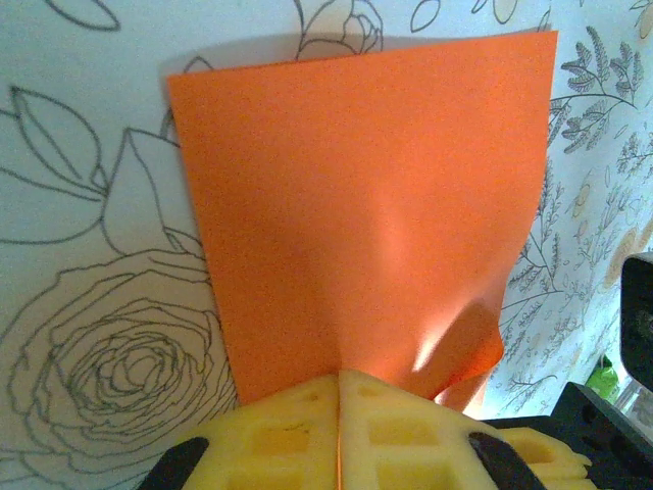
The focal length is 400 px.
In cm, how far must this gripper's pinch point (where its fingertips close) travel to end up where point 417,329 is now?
2.8

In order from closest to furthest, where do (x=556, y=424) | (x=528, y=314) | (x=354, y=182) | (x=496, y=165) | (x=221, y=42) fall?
(x=221, y=42) → (x=354, y=182) → (x=496, y=165) → (x=556, y=424) → (x=528, y=314)

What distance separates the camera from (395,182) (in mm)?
80

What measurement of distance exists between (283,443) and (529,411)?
20.2 centimetres

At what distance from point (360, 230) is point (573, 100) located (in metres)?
0.09

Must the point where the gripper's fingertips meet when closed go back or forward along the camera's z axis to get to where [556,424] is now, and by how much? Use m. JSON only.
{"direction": "forward", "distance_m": 0.037}

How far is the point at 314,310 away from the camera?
0.08m

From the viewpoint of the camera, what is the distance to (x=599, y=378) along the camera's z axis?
11.79 inches

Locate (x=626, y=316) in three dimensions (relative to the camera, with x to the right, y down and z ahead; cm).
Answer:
(9.7, 2.3, 12.8)

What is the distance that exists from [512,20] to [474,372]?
0.371ft

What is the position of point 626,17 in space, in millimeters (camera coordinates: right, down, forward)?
(92, -71, 122)

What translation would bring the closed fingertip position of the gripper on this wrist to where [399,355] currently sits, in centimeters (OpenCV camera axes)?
(1.7, -0.5, 1.2)

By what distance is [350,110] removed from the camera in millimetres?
66

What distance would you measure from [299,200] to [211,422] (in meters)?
0.04

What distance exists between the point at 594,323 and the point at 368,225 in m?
0.24

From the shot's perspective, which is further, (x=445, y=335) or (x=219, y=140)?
(x=445, y=335)

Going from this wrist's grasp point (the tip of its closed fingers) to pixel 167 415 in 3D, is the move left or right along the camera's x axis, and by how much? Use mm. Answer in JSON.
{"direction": "left", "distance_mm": 29}

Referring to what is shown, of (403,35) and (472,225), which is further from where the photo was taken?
(472,225)

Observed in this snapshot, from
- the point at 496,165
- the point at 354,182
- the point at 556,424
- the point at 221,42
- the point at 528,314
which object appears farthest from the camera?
the point at 528,314

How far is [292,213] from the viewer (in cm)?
6.7

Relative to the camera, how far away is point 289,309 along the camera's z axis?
0.07 meters

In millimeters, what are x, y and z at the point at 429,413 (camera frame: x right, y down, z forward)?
(17, 30, 70)

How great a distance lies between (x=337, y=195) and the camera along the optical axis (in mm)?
71

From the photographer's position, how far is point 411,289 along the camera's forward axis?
98mm

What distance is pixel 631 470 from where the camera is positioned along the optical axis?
11.9 cm

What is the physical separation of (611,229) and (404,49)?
0.18 meters

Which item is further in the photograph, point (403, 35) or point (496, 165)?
point (496, 165)
